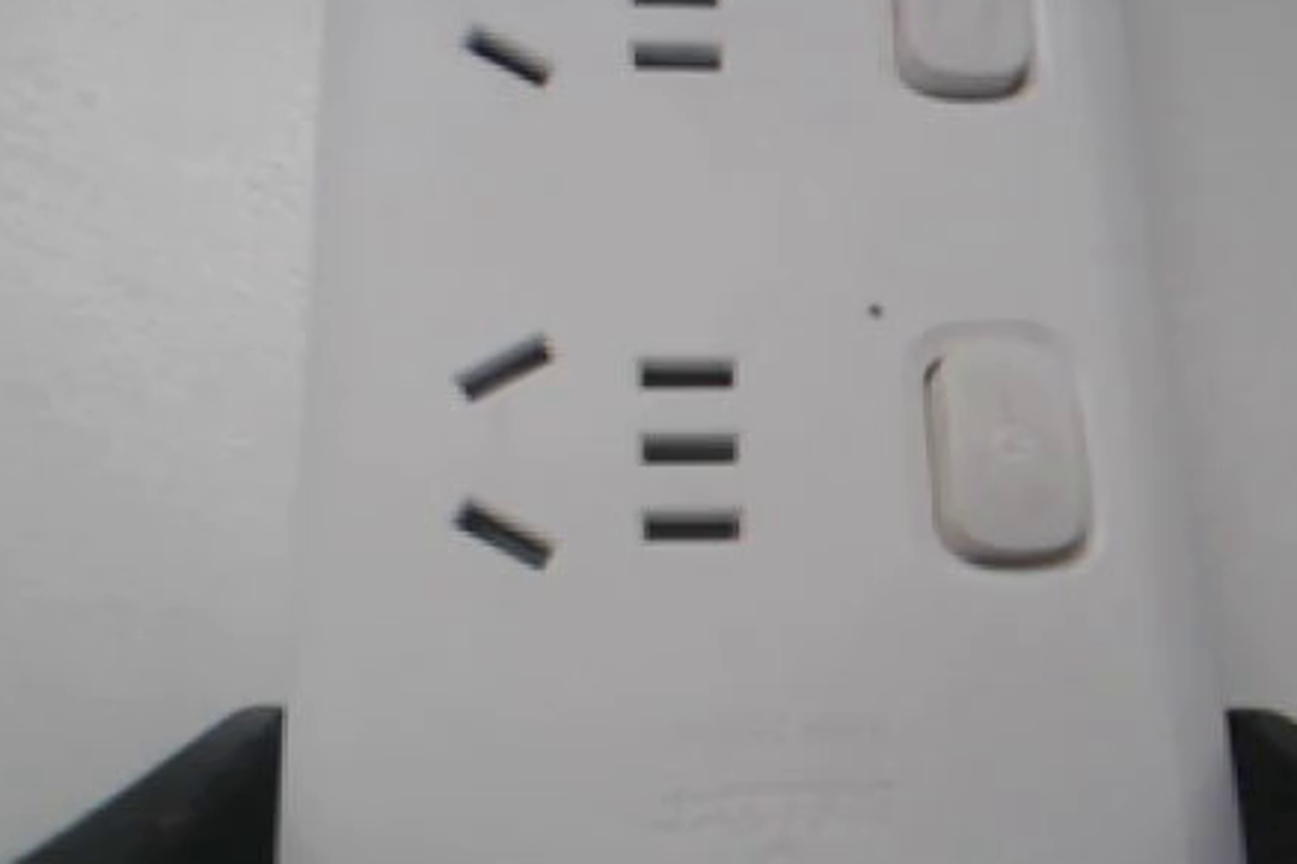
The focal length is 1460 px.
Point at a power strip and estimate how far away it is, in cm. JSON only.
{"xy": [761, 791], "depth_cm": 10.1}
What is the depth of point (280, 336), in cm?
14.2
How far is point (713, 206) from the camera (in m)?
0.117
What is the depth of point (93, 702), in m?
0.130
